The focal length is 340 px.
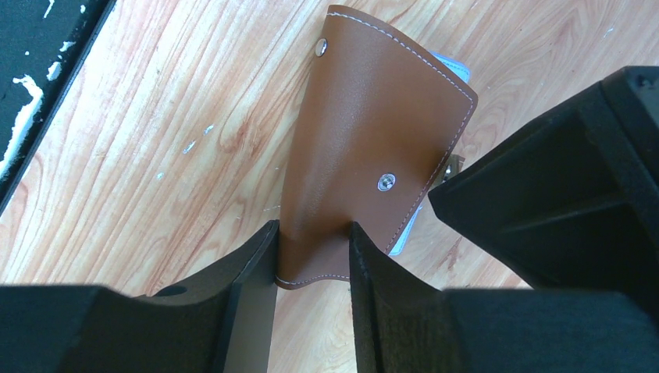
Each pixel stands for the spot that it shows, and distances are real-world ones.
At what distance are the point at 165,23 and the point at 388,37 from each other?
3.20 inches

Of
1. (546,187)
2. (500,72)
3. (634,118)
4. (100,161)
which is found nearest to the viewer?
(634,118)

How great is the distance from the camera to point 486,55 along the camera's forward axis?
16.6 cm

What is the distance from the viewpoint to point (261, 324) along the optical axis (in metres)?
0.101

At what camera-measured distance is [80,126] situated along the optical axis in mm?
121

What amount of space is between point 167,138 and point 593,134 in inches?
5.33

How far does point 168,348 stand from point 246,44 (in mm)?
113

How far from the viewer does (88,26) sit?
11.2 centimetres

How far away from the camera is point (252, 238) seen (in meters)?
0.119

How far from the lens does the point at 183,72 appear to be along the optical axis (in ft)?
0.413

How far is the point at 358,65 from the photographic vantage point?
4.89 inches

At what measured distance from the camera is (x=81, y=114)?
120 millimetres

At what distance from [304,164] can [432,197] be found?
5.6cm

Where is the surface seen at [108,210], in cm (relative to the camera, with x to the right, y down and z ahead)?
(-8.9, 1.0, 13.3)

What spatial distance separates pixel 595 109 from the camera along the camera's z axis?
70mm

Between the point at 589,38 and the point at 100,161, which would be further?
the point at 589,38

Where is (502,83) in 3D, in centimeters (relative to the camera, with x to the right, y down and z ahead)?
(9.0, -5.4, 17.4)

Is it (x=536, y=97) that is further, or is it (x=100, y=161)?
(x=536, y=97)

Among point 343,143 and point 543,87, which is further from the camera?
point 543,87

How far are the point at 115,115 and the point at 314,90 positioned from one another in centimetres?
7.5

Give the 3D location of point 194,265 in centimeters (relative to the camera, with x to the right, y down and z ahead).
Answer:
(-6.2, 3.6, 15.3)

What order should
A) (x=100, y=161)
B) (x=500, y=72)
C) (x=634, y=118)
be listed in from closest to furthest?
(x=634, y=118)
(x=100, y=161)
(x=500, y=72)

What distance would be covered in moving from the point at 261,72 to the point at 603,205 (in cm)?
11.9
